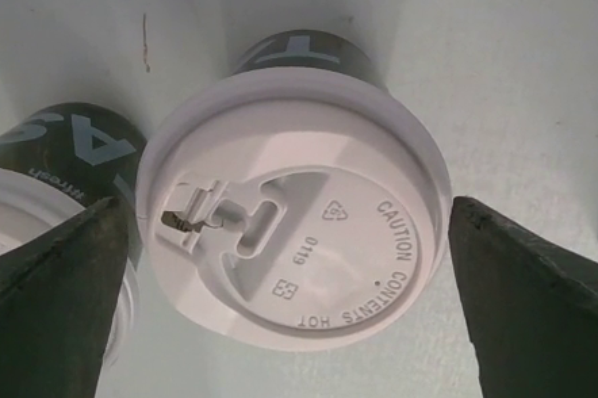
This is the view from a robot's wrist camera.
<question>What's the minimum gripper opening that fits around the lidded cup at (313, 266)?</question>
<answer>8.5 cm</answer>
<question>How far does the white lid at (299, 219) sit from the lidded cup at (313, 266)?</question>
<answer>1.6 cm</answer>
